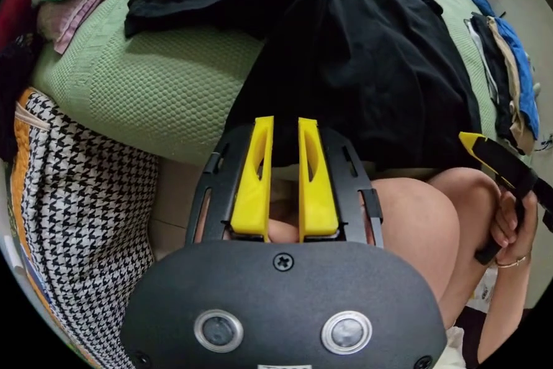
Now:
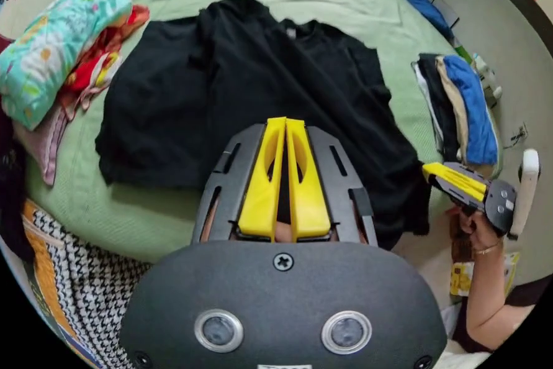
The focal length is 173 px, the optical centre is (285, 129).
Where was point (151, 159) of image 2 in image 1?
out of view
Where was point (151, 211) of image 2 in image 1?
[169, 58]
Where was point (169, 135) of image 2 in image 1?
out of view
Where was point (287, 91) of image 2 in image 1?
out of view
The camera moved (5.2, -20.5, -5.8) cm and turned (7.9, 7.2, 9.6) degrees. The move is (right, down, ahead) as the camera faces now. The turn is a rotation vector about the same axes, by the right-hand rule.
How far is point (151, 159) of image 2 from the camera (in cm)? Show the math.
In image 1: out of view, so can't triangulate
Depth ≈ 25.3 cm
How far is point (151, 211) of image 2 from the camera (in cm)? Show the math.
In image 1: (169, 58)
Lens distortion: too large to triangulate
Depth ≈ 25.5 cm
